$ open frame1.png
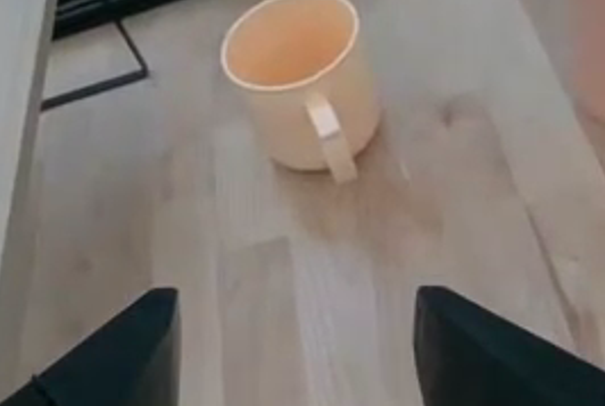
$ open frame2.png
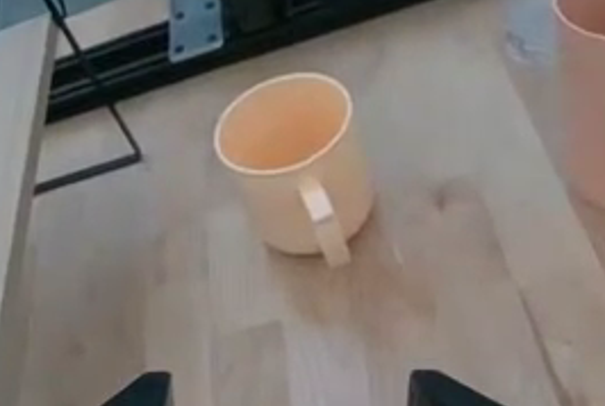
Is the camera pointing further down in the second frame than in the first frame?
no
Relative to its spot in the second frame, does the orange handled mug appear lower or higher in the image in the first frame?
higher
